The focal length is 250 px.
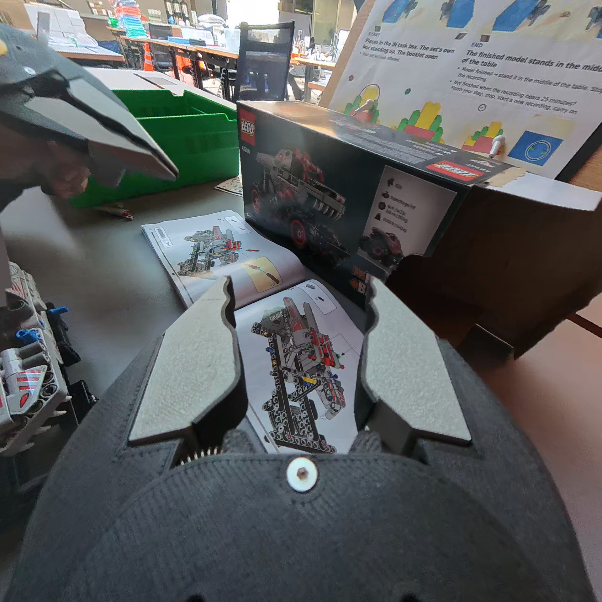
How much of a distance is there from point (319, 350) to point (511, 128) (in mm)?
280

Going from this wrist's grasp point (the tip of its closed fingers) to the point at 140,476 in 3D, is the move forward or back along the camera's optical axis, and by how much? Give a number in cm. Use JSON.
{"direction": "back", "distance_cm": 10.0}

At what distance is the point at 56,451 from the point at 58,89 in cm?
28.2

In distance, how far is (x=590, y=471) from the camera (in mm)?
178

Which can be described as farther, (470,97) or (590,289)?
(470,97)

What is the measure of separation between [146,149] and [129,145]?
0.01m

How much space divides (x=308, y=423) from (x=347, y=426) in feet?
0.10

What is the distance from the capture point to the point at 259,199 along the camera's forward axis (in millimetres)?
321

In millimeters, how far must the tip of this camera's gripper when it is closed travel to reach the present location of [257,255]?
148

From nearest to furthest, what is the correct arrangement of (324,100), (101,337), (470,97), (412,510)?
(412,510), (101,337), (470,97), (324,100)

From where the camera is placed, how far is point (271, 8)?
3.94m

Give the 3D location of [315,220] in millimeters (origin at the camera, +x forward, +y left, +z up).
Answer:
(261, -15, 83)

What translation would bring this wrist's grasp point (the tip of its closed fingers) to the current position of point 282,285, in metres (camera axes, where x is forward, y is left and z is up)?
(0.117, 0.020, 0.002)

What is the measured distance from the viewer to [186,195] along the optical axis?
0.41 meters

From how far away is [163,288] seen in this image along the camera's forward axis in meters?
0.26

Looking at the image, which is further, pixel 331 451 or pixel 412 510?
pixel 331 451

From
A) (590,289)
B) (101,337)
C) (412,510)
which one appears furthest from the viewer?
(101,337)

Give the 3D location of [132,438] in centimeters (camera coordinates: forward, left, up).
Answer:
(5.9, 4.0, -3.2)

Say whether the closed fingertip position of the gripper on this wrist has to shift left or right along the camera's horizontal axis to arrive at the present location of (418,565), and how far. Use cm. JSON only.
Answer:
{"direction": "right", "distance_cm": 1.9}

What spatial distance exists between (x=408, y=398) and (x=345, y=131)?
0.763 feet

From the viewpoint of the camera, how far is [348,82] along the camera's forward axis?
0.34 m

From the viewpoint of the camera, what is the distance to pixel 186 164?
0.41 meters

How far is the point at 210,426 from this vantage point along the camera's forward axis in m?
0.07

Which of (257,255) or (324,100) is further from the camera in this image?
(324,100)

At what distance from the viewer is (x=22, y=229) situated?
1.018 ft

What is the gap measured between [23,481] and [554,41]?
19.90 inches

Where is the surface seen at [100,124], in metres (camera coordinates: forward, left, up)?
(0.221, 0.176, 0.155)
